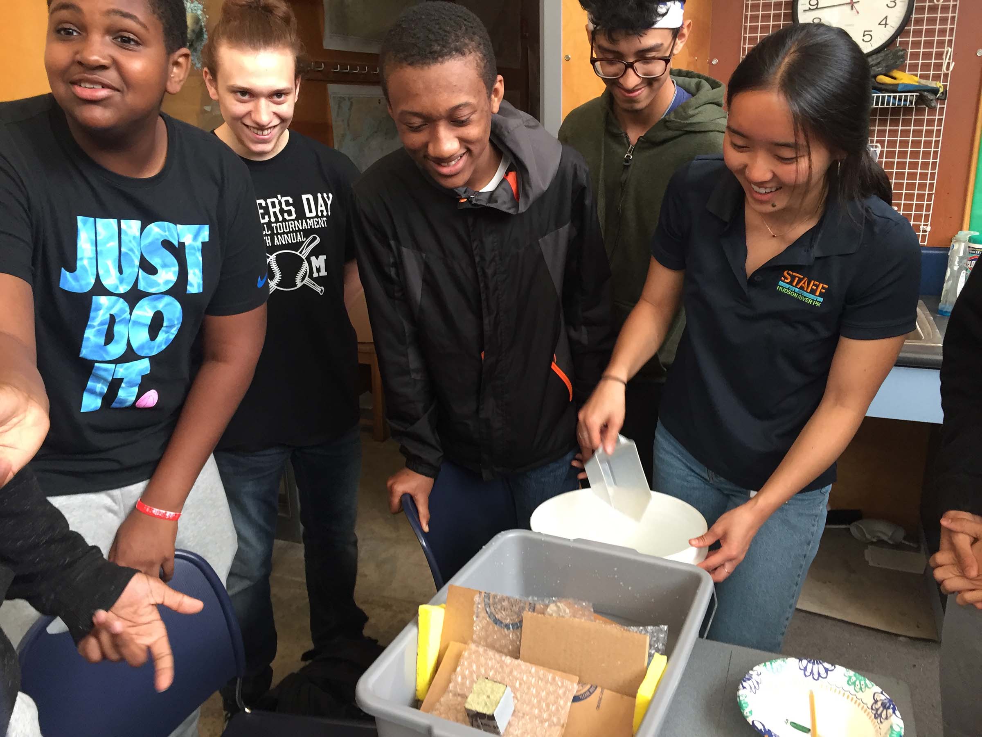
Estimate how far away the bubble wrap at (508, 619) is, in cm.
83.2
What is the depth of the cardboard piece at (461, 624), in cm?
83.1
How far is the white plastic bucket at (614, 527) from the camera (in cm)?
112.7
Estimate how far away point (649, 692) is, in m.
0.730
